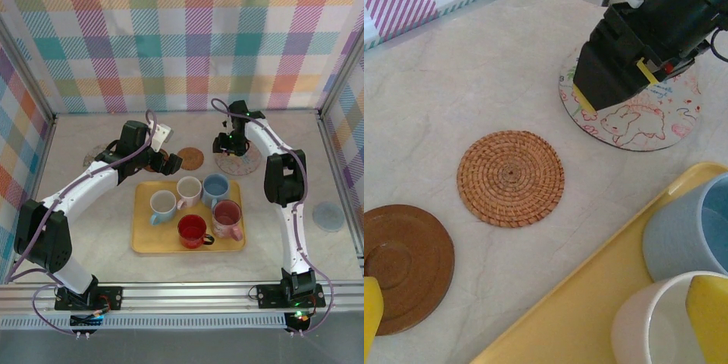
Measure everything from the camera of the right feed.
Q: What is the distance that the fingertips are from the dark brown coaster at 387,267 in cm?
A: 21.3
